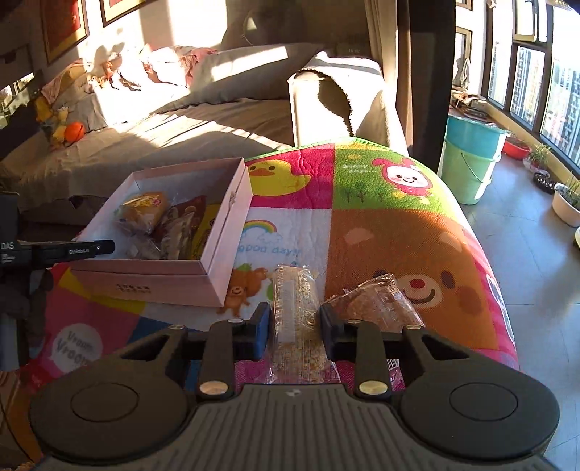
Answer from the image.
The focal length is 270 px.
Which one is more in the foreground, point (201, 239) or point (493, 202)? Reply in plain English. Should be point (201, 239).
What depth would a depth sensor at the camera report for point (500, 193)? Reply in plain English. About 1307 mm.
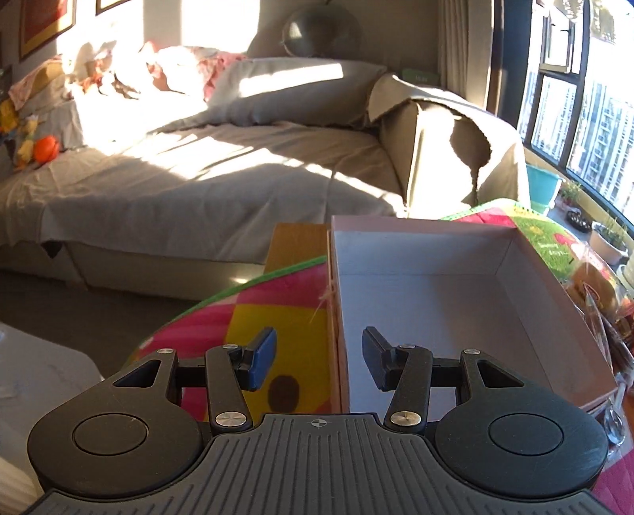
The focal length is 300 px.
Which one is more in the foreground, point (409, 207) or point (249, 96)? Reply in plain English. Should be point (409, 207).
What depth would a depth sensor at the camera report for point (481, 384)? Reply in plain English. About 69 mm.
